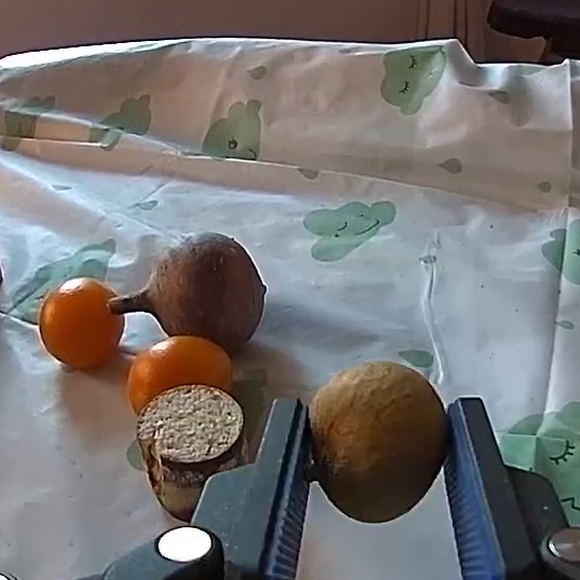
To grasp the tan round fruit near 377,420, what opening width is needed in mm?
Answer:
around 23mm
How far is the dark stool from me, looking through this camera in mm?
Answer:
around 1853mm
